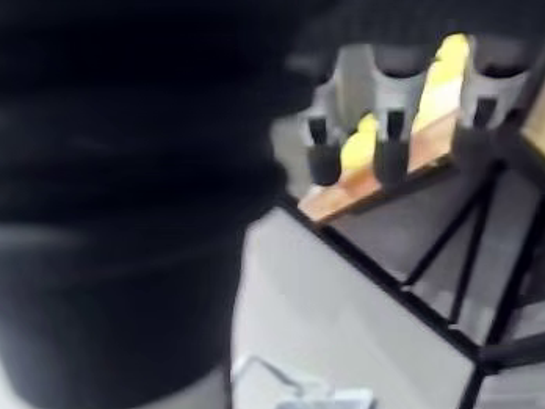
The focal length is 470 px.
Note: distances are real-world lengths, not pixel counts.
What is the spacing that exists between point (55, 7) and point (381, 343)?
118.6 centimetres

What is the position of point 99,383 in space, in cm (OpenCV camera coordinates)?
(-2.1, 2.2, 6.0)

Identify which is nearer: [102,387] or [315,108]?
[102,387]

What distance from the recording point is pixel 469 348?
117.8cm

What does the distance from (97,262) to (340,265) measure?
1148mm

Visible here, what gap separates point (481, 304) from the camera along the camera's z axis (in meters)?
1.252

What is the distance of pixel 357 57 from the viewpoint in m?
0.197

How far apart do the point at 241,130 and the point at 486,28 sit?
0.048 metres

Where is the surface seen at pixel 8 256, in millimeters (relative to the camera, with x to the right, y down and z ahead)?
(-29, 6, 55)

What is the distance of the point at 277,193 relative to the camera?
0.067 meters

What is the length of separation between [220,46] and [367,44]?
0.033m

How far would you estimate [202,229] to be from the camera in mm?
60

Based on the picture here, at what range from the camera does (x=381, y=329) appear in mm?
1151

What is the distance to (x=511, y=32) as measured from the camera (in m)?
0.079

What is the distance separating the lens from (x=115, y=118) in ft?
0.176

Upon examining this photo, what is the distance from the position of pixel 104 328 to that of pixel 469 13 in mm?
71

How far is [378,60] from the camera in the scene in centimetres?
12.8

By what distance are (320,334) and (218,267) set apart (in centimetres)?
108.2

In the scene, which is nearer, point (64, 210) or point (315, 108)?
point (64, 210)

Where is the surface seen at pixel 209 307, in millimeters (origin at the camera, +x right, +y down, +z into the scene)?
(-8, 14, 64)

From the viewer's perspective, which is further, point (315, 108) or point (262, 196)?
point (315, 108)
